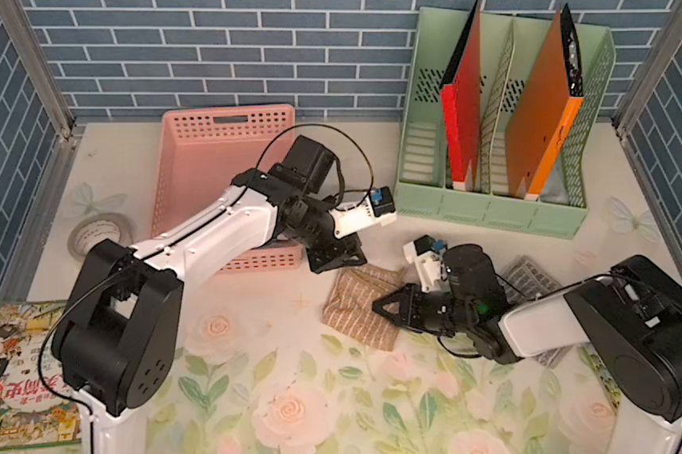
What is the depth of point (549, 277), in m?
0.990
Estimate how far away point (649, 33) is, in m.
1.117
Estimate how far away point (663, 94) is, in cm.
115.6
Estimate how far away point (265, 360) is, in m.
0.906
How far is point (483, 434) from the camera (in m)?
0.842
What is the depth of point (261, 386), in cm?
87.9
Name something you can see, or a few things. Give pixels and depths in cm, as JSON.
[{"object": "green file organizer rack", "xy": [509, 46], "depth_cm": 105.1}, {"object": "red folder", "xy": [460, 85], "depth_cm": 88.8}, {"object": "orange folder", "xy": [541, 117], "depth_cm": 88.1}]
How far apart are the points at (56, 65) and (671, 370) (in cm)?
112.0
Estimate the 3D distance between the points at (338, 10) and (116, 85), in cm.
48.7
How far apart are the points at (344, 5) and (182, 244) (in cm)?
64.3
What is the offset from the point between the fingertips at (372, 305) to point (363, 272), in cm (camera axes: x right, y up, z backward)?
-1.3, 4.9, -3.4
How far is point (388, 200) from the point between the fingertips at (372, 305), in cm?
23.8
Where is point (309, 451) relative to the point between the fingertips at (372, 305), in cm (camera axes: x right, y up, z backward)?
-10.1, -17.4, 13.0
